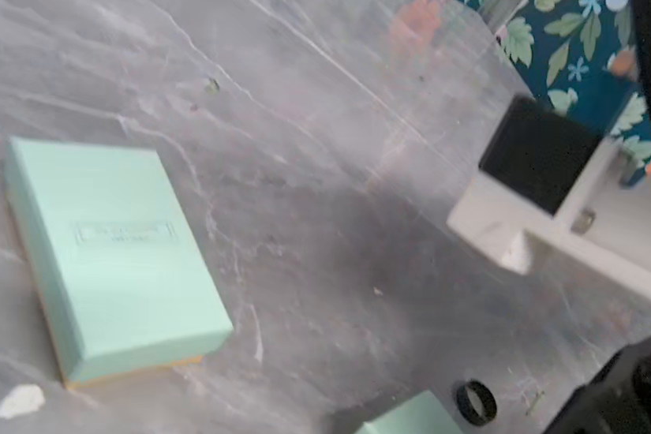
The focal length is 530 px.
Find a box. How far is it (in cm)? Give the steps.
Pixel: (128, 292)
Opposite edges: (85, 144), (151, 366)
Size in pixels = sqrt((151 - 85)**2 + (366 - 144)**2) = 232 px
True size ~ 7.8 cm
Depth = focal length * true size / size in pixels = 530 * 7.8 / 232 = 17.8 cm
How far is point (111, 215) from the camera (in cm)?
17.8
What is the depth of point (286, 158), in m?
0.302
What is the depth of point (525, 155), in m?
0.156
